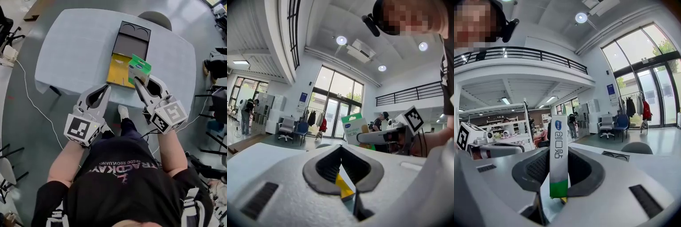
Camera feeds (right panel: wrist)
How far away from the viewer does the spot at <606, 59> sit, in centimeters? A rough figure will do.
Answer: 265
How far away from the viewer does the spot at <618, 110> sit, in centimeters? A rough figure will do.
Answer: 265
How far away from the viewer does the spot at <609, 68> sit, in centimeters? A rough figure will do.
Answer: 266
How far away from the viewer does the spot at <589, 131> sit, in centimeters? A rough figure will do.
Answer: 350
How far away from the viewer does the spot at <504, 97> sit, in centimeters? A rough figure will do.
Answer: 210
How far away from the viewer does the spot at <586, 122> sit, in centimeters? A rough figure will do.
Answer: 357
